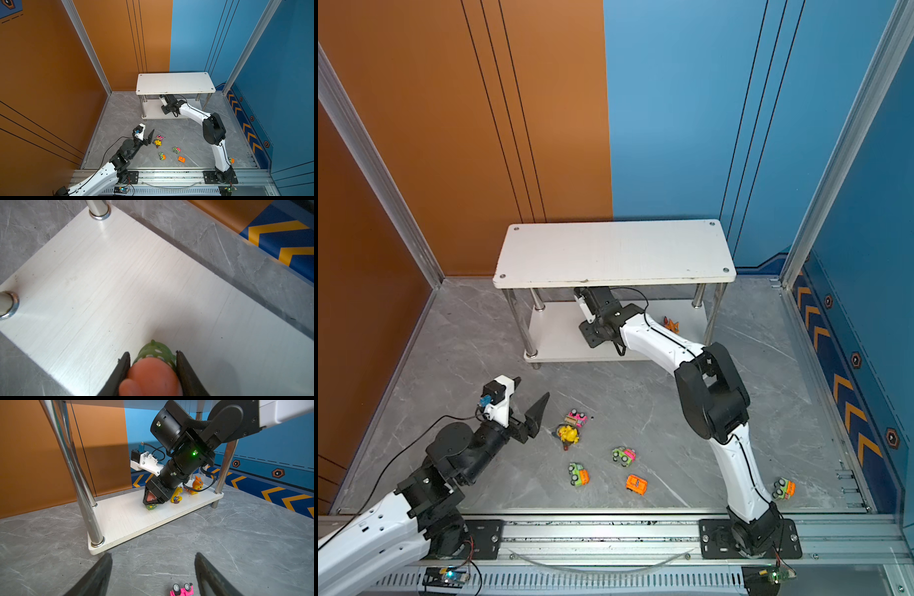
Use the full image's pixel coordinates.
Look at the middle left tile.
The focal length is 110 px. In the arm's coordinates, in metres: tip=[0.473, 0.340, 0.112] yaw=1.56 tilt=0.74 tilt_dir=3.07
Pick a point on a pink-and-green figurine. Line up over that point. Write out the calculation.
Pink-and-green figurine: at (152, 374)
Going straight down, the gripper lands at: (151, 357)
Offset right in the picture ≈ -0.001 m
Offset up in the picture ≈ -0.003 m
Picture right, in the arm's axes = (cos(yaw), sin(yaw)) = (cos(1.56), sin(1.56)) = (0.011, 1.000)
Picture up, in the arm's axes = (-sin(yaw), cos(yaw)) = (-1.000, 0.011)
Move = offset right · picture right + offset up · picture up = -0.001 · (0.011, 1.000) + (-0.003) · (-1.000, 0.011) = (0.003, -0.001) m
Target = tip + move = (0.473, 0.340) + (0.003, -0.001) = (0.476, 0.339) m
Length of the move = √(0.003² + (-0.001)²) = 0.003 m
Lined up to begin with (within 0.02 m)? 0.003 < 0.02, so yes
